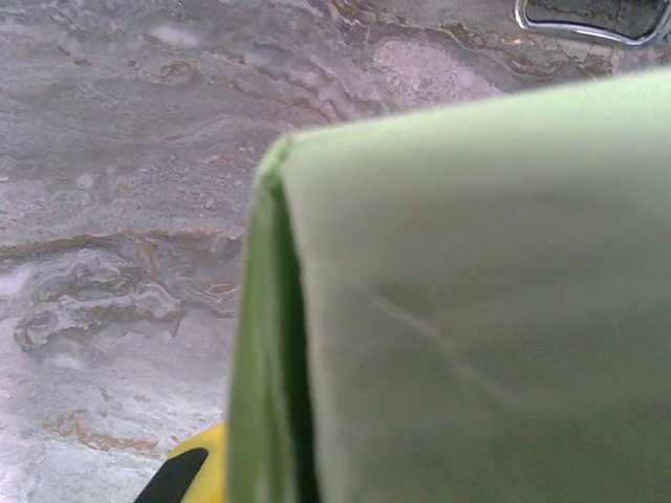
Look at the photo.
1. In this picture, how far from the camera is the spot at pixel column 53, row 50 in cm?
27.4
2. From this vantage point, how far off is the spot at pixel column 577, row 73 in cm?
28.1
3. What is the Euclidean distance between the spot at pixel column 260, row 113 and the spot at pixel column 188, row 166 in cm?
5.9
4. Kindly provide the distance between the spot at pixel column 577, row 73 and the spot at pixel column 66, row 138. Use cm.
34.8
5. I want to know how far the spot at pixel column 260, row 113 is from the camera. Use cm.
27.3
